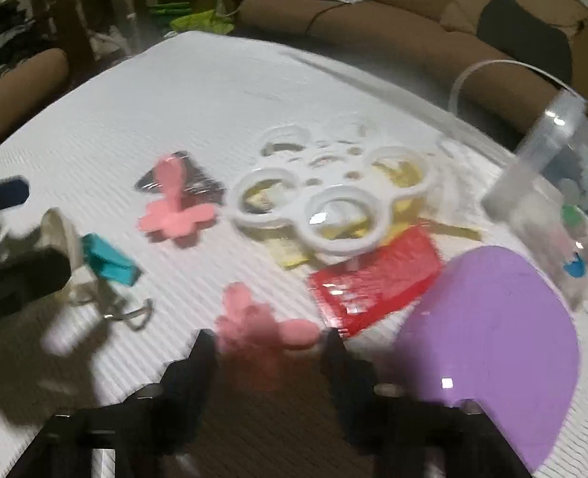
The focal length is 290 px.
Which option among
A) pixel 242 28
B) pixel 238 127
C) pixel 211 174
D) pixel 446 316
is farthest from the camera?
pixel 242 28

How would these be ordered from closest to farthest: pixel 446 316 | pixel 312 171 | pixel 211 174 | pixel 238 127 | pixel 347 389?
pixel 347 389
pixel 446 316
pixel 312 171
pixel 211 174
pixel 238 127

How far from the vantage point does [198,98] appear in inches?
9.73

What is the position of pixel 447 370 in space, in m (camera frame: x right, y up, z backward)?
(0.067, -0.054, -0.103)

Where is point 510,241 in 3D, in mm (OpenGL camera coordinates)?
(158, 2, -168)

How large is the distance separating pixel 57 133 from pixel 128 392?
0.967 feet

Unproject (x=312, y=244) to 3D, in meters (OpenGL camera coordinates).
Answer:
(0.008, -0.002, -0.134)

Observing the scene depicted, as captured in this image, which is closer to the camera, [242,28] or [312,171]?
[312,171]

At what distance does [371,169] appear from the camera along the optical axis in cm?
15.6

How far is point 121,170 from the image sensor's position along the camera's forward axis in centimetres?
18.7

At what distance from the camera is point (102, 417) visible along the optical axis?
5.5cm

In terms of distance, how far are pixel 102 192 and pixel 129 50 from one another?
3.624 feet

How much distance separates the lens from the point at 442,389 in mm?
100

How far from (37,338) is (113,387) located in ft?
0.208

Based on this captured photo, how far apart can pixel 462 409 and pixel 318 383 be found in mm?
65

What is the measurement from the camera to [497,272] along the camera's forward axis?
0.127m

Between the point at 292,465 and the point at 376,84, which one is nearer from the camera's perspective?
the point at 292,465

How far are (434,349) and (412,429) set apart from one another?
0.185 ft

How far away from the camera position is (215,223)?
16.2 cm

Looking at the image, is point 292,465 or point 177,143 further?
point 177,143

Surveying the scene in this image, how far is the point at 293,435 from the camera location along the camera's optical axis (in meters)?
0.102

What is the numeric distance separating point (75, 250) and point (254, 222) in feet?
0.306

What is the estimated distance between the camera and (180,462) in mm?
90
